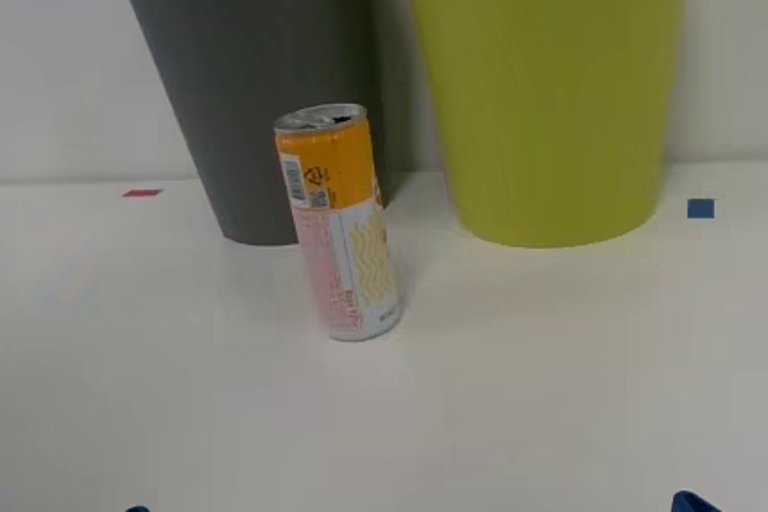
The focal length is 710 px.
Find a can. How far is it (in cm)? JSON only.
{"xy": [346, 221], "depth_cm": 39.2}
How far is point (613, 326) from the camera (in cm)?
40.9
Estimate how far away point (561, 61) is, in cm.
43.2
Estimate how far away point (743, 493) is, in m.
0.287
